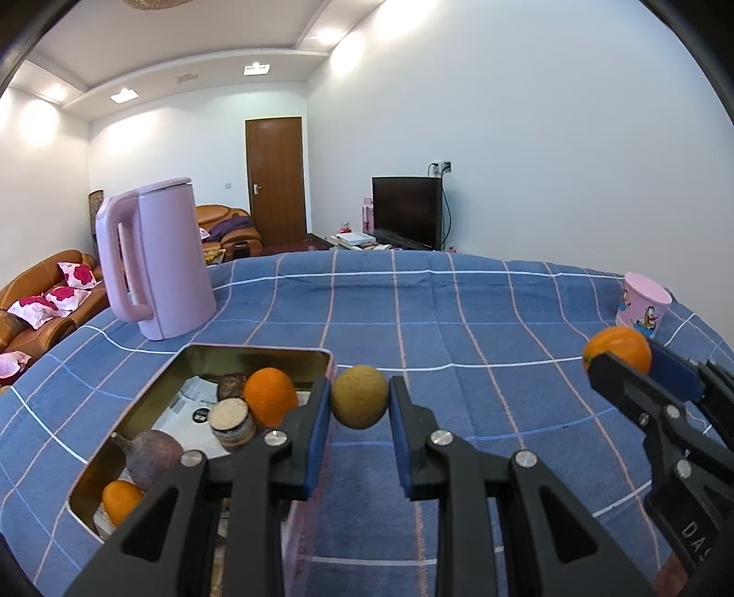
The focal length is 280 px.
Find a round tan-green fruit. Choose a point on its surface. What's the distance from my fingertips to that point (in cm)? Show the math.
Where the fingertips would meet: at (358, 387), depth ~ 13.1 cm
Round tan-green fruit: at (360, 392), depth ~ 10.6 cm
Ahead = object depth - fingertip depth = 10.6 - 13.1 = -2.5 cm
Right of the fingertips ~ 0.1 cm
Down from the fingertips ~ -0.4 cm
Straight-line distance = sqrt(ahead**2 + right**2 + down**2) = sqrt((-2.5)**2 + 0.1**2 + (-0.4)**2) = 2.5 cm
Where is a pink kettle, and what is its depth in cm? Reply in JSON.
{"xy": [149, 241], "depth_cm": 27.2}
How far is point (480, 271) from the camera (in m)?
0.39
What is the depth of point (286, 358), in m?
0.23
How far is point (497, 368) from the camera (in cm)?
26.0
